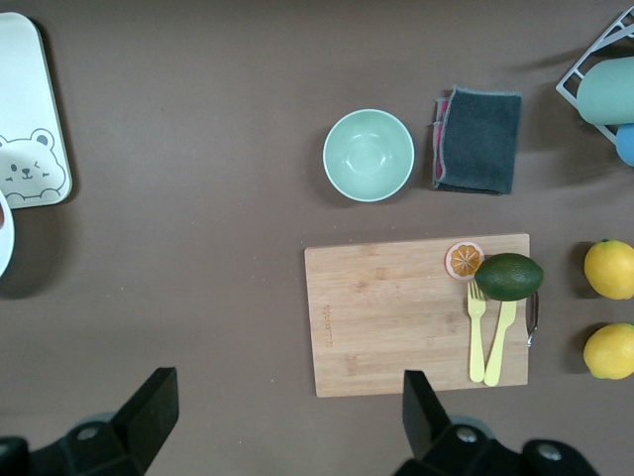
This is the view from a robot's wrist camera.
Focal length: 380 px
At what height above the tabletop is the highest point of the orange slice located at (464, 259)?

~19 millimetres

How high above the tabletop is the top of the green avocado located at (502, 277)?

~75 millimetres

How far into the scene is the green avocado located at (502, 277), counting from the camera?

~510 millimetres

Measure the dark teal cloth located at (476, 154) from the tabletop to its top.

~39 millimetres

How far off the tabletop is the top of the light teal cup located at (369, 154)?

~48 millimetres

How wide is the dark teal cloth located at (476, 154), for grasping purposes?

~107 millimetres

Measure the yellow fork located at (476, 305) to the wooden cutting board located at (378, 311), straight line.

~145 millimetres

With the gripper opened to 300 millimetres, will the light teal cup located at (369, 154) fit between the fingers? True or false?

true

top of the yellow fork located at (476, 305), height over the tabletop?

~22 millimetres

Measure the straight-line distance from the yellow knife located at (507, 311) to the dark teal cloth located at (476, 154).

~239 millimetres

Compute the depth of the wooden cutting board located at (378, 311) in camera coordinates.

~579 millimetres

